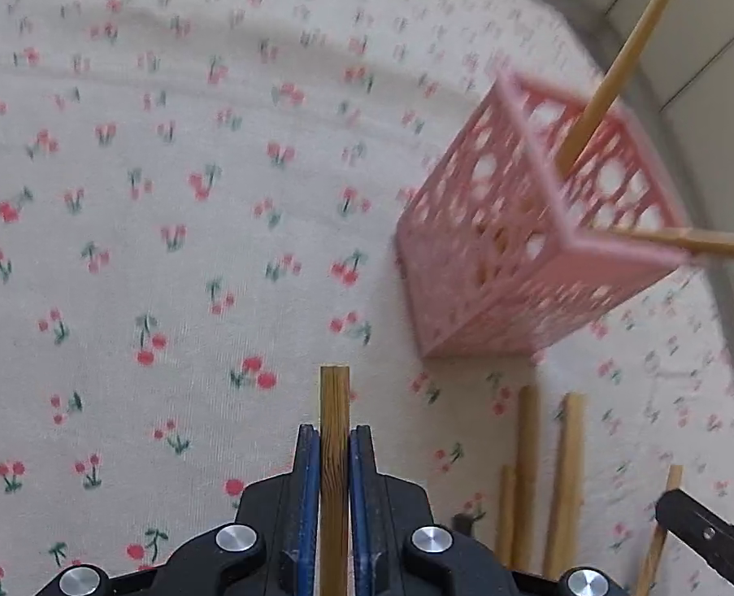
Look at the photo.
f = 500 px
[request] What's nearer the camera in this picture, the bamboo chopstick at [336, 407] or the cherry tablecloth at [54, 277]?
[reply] the bamboo chopstick
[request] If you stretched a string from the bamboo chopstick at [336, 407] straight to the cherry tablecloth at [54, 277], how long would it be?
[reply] ~12.9 cm
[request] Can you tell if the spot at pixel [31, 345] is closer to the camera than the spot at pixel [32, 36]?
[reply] yes
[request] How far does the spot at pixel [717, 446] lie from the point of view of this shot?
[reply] ~27.2 cm
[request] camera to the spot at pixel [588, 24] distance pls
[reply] ~112.3 cm
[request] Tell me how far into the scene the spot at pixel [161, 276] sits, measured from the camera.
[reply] ~18.7 cm
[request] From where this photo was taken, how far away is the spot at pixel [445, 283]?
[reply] ~19.7 cm
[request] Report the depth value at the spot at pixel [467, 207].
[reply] ~18.4 cm
